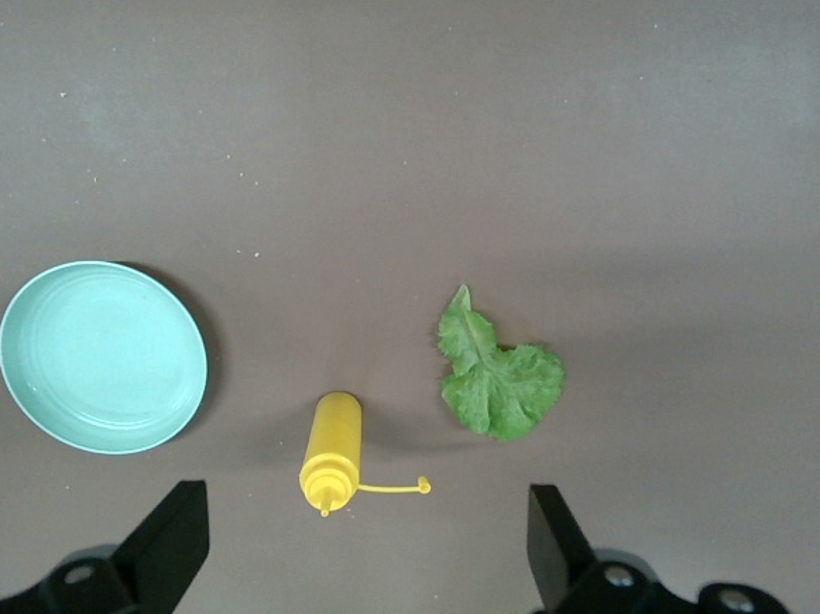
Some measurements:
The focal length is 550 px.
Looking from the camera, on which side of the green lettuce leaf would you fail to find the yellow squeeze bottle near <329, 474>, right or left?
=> Right
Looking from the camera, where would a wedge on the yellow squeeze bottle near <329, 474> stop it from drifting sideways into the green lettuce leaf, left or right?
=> Right
